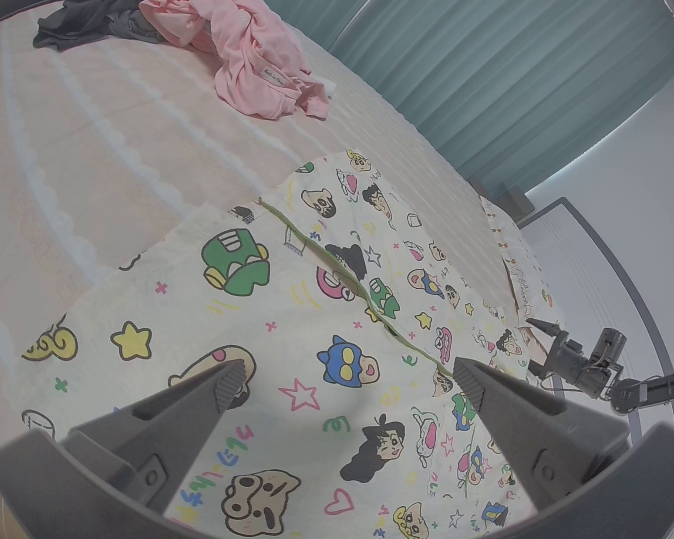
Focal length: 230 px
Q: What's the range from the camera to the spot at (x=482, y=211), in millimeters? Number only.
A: 912
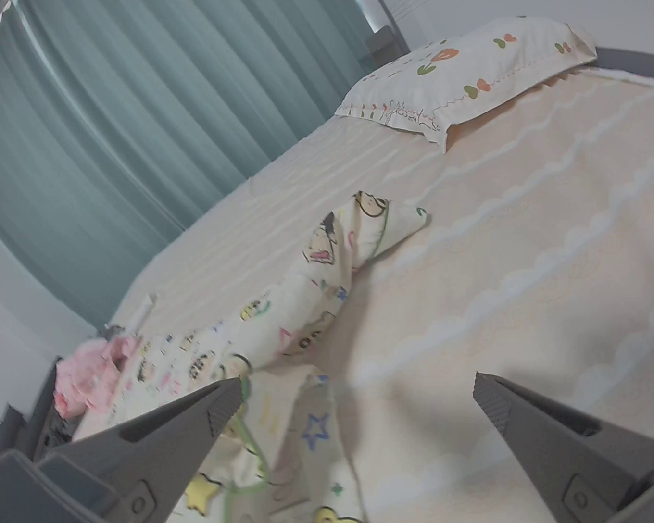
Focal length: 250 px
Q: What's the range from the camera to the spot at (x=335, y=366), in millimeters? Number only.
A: 177
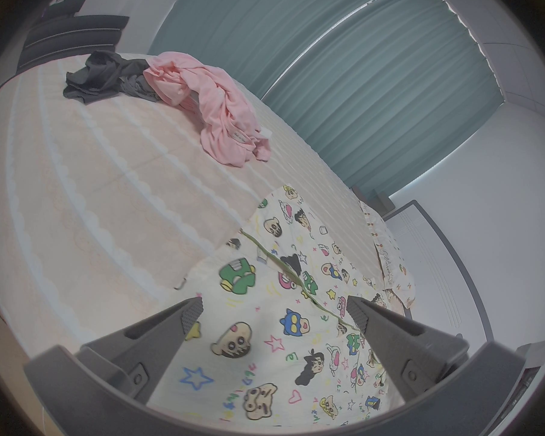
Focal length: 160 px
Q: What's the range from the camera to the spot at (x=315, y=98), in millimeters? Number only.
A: 1144
